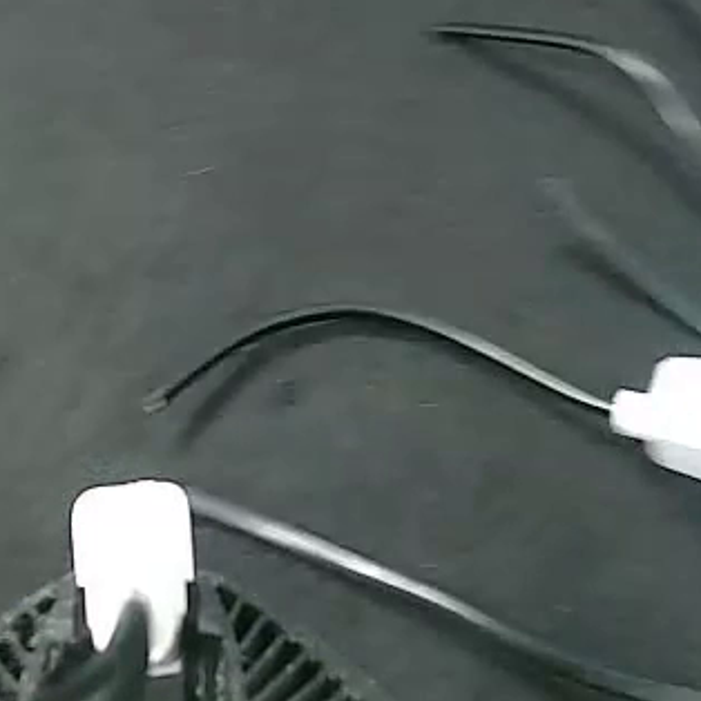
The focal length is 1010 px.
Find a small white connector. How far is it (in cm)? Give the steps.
Location: (130, 530)
Edge pixels: (77, 583), (192, 575)
Apparent size = √((192 − 77)² + (583 − 575)²) = 115 px
Real size ≈ 1.6 cm
Depth = focal length × real size / apparent size = 1010 × 1.6 / 115 = 14.1 cm
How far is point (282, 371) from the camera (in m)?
0.263
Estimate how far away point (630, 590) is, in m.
0.225
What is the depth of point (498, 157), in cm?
27.9
